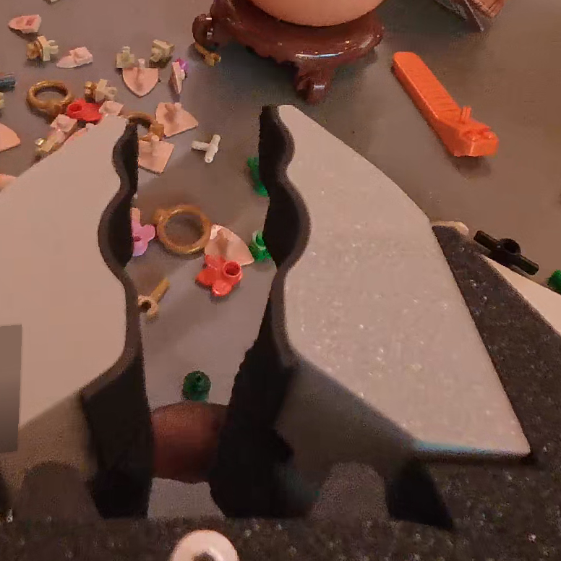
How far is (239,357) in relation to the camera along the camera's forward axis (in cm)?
18.6

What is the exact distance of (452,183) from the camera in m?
0.249

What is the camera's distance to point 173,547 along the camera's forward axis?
5.6 centimetres

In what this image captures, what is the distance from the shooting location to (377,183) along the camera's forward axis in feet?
0.343

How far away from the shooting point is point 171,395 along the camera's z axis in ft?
0.572

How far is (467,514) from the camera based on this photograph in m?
0.065

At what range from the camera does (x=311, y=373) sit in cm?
7.5
